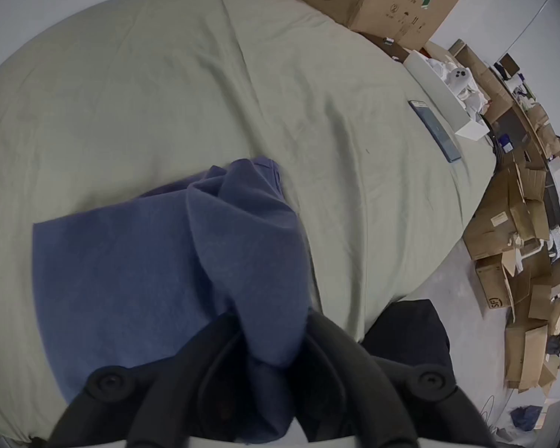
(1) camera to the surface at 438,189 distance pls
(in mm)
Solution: 279
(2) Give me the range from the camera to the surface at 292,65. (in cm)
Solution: 26.8
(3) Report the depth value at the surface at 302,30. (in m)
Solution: 0.337
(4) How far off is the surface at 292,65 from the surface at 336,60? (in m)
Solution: 0.124
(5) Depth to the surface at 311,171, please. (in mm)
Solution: 211
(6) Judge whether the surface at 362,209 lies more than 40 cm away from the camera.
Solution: No.
